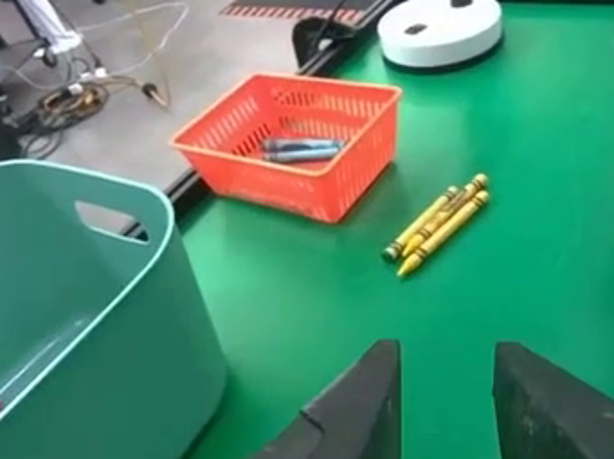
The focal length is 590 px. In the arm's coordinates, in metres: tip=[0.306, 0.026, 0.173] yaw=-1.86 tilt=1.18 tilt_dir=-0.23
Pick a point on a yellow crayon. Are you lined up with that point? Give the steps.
Yellow crayon: at (472, 206)
Where the gripper would land, going straight down: below the image
Gap right in the image: about 0.018 m
Gap up in the image: about 0.258 m
Image right, in the arm's axes = (cos(yaw), sin(yaw)) = (cos(-1.86), sin(-1.86)) = (-0.285, -0.958)
Image up, in the arm's axes = (-sin(yaw), cos(yaw)) = (0.958, -0.285)
Move = gap right * image right + gap up * image up = 0.018 * (-0.285, -0.958) + 0.258 * (0.958, -0.285) = (0.242, -0.091) m
Target = tip + move = (0.306, 0.026) + (0.242, -0.091) = (0.548, -0.065) m
Length of the move = sqrt(0.242^2 + (-0.091)^2) = 0.259 m
Lined up (within 0.02 m)? 0.259 >= 0.02, so no
